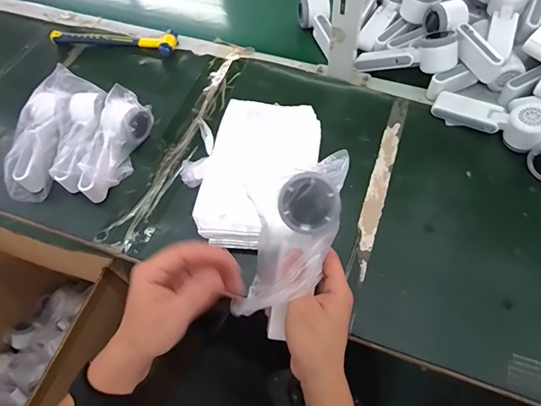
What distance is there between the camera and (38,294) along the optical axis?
3.393 feet

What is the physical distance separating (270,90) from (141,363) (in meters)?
0.471

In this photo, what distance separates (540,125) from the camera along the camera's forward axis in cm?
52.0

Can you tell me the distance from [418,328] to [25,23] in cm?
94.3

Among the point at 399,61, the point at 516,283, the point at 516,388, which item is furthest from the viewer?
the point at 399,61

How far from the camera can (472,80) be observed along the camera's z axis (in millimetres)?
623

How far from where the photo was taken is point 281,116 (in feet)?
1.889

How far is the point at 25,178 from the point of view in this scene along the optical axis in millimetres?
557

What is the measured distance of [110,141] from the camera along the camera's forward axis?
56.8 cm

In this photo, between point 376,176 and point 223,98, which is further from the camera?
point 223,98

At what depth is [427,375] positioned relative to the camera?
3.367 feet

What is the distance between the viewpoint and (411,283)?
0.480 metres

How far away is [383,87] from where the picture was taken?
646 mm

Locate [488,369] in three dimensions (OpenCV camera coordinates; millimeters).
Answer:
(254, 194, 426)

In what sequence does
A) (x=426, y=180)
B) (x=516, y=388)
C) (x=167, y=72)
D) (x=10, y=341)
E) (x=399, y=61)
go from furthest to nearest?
(x=10, y=341) → (x=167, y=72) → (x=399, y=61) → (x=426, y=180) → (x=516, y=388)

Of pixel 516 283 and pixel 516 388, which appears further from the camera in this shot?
pixel 516 283

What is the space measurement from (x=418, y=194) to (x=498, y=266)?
14.0 centimetres

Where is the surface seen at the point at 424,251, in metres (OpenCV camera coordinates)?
(0.206, 0.065, 0.493)

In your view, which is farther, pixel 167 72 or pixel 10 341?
pixel 10 341

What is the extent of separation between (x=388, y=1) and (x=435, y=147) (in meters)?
0.338

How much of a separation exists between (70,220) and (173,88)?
0.286 m

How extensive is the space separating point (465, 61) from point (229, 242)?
1.572 feet

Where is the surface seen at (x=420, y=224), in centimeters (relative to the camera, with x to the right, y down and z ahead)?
(20.9, 3.0, 51.2)
